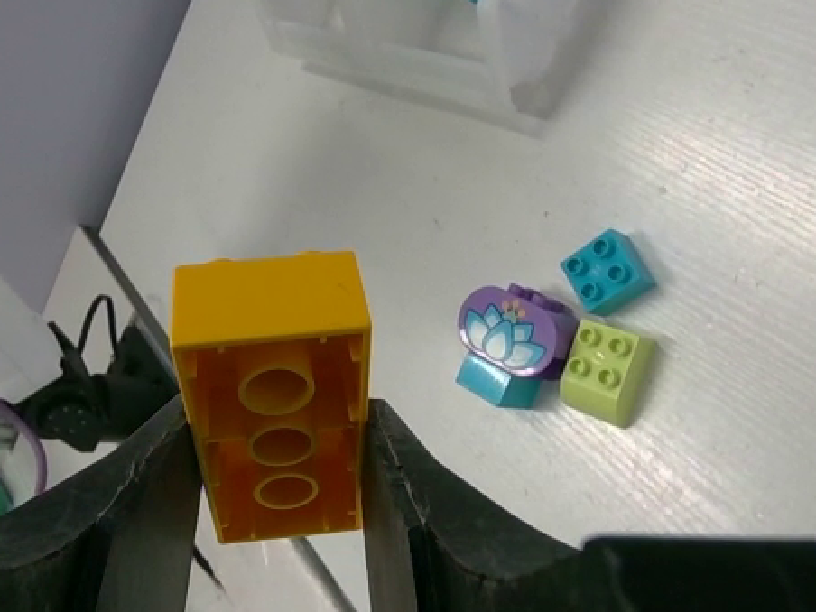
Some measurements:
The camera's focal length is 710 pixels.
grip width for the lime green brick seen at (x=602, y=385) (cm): 3.5
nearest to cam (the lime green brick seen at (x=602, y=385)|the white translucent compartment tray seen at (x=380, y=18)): lime green brick
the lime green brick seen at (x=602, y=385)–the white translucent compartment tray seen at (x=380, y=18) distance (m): 0.264
